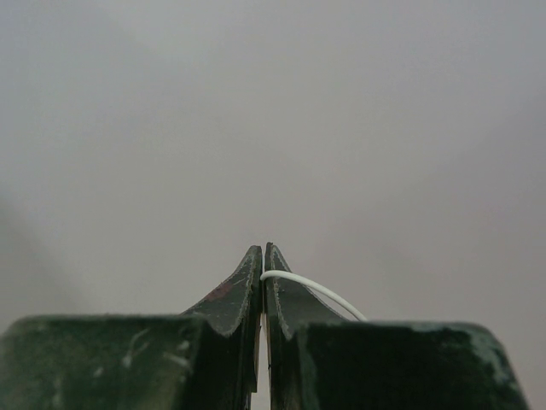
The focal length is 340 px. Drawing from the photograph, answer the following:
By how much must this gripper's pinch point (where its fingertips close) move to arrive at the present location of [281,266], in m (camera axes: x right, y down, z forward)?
(0.007, 0.000, -0.032)

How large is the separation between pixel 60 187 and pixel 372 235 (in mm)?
357

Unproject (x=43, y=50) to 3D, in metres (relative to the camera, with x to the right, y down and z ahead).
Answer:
(-0.222, -0.152, 0.321)

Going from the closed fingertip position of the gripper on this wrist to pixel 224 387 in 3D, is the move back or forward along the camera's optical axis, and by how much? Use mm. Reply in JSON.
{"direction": "back", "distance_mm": 105}

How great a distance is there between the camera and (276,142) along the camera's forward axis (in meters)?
0.311

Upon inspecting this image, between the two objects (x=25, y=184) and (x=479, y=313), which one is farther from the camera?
(x=25, y=184)

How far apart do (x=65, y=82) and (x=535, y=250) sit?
0.478 meters

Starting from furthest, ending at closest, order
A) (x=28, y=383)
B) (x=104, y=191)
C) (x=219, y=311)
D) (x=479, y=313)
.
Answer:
(x=104, y=191)
(x=479, y=313)
(x=219, y=311)
(x=28, y=383)

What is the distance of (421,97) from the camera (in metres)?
0.270

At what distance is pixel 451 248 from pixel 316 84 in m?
0.201

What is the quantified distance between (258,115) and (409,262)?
20.7 centimetres

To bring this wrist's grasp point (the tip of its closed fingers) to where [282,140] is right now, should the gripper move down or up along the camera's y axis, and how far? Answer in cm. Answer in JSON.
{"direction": "up", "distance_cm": 8.2}

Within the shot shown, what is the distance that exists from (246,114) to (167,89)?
0.079 meters

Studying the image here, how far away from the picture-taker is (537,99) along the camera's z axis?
0.253m

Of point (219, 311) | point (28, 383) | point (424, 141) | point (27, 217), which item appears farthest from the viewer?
point (27, 217)

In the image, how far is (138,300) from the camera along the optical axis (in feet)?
1.472

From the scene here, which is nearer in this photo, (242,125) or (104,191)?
(242,125)

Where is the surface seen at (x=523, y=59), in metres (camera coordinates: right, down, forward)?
(0.185, -0.110, 0.245)

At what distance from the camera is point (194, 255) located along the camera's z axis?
0.392 m

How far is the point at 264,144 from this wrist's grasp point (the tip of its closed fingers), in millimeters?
184

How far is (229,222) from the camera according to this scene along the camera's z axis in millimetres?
361

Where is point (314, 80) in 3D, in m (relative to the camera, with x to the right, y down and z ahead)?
(0.035, -0.107, 0.281)

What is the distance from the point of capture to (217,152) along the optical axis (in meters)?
0.328

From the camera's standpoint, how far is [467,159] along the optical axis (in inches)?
11.11

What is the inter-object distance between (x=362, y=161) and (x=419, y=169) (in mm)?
50

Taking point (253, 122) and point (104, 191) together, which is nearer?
point (253, 122)

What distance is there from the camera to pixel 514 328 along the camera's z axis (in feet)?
1.128
